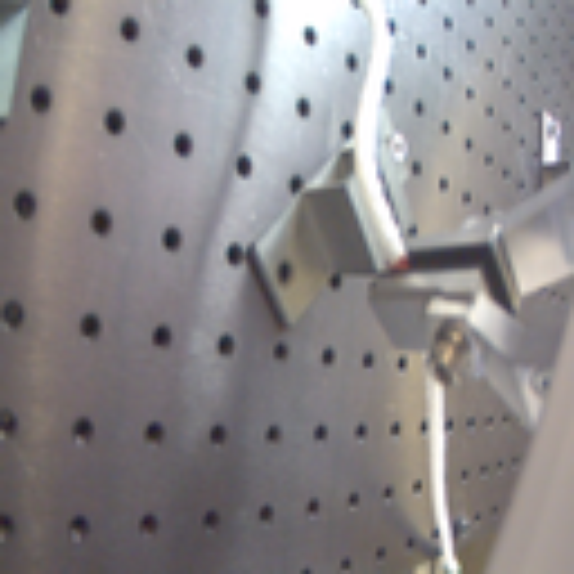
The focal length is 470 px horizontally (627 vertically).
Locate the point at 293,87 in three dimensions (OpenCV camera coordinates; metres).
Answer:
(0.001, -0.061, 0.183)

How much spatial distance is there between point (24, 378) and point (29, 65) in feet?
0.233

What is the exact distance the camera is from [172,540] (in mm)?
156

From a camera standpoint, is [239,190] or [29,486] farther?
[239,190]

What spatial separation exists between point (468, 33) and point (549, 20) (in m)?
0.162

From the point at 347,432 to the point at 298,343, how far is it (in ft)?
0.142

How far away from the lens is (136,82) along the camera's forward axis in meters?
0.143

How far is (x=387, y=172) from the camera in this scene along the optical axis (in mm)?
177

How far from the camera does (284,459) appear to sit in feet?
0.607

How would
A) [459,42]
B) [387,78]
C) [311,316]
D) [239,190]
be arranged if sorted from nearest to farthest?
1. [239,190]
2. [311,316]
3. [387,78]
4. [459,42]

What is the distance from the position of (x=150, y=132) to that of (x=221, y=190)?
31mm

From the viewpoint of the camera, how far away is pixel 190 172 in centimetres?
15.7

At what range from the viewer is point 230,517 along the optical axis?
0.170m

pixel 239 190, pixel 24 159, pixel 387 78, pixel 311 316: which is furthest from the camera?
pixel 387 78

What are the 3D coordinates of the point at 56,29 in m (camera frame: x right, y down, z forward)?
(-0.073, -0.061, 0.126)

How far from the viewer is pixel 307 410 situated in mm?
191

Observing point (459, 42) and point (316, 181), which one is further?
point (459, 42)

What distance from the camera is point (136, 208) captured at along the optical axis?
0.146 meters

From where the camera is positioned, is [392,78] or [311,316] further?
[392,78]

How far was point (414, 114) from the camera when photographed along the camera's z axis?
0.756 ft

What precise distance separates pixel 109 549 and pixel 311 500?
9.2 cm

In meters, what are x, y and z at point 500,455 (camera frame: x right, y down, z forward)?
(0.146, 0.086, 0.300)

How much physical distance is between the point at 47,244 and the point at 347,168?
120 mm
